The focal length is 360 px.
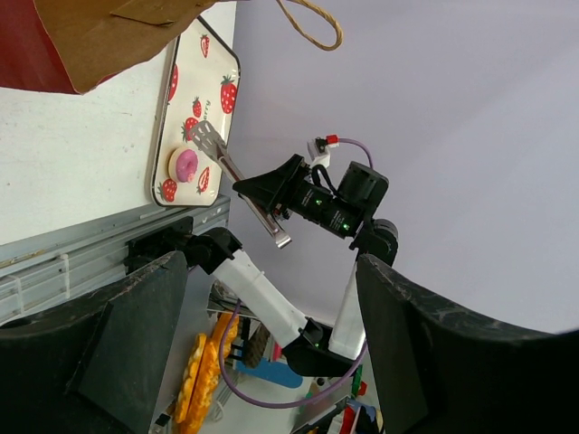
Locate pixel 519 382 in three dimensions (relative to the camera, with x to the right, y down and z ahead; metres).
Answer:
(0.035, 0.024, 0.052)

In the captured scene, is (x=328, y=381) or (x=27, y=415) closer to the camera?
(x=27, y=415)

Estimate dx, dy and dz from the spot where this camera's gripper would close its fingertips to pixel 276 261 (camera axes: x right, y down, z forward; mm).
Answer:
(-13, 97, 835)

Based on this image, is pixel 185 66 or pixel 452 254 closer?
pixel 185 66

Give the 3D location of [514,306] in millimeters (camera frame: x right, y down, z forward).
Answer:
(542, 201, 824)

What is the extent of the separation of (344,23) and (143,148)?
1.709 ft

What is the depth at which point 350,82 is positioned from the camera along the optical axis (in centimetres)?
80.8

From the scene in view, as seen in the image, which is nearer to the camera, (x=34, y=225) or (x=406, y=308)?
(x=406, y=308)

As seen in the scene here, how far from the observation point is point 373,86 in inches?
31.35

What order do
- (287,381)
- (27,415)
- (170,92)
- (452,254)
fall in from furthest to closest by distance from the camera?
(287,381)
(452,254)
(170,92)
(27,415)

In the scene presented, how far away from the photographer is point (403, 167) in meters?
0.821

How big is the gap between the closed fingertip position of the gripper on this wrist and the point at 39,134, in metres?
0.404

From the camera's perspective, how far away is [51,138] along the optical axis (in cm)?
42.9

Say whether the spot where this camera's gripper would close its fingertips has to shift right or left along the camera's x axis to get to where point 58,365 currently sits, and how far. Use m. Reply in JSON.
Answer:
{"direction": "left", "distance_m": 0.036}

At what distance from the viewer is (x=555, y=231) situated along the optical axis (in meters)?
0.761

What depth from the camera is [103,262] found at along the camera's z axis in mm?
569

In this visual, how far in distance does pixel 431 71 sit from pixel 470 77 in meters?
0.079

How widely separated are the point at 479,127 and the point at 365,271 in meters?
0.765

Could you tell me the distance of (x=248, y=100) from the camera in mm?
888

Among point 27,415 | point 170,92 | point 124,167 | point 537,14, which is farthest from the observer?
point 537,14

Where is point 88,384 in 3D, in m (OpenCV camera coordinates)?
(-0.042, 0.035, 0.075)

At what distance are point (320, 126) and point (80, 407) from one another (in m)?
0.834

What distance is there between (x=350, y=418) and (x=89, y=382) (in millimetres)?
3227

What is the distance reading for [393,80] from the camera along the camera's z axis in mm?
781

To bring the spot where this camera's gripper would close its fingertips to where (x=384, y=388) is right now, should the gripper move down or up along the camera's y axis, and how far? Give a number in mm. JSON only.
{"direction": "down", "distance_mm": 34}

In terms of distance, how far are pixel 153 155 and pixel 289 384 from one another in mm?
2484

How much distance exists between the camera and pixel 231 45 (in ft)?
2.680
